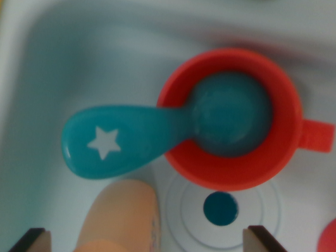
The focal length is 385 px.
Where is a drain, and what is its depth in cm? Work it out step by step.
Position in the image: (221, 208)
Edges: (203, 208), (237, 208)
Span in the image = 237 - 203 = 34 px
Actual span ≈ 1.8 cm
Depth = focal length × actual span / span in the image = 385 × 1.8 / 34 = 20.4 cm
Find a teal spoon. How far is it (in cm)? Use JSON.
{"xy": [133, 142], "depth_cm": 14.4}
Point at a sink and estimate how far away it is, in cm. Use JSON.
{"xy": [38, 74], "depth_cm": 16.3}
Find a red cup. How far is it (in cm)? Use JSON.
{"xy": [285, 119], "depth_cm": 16.4}
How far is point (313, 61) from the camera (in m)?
0.167
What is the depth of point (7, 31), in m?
0.141
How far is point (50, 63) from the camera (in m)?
0.171
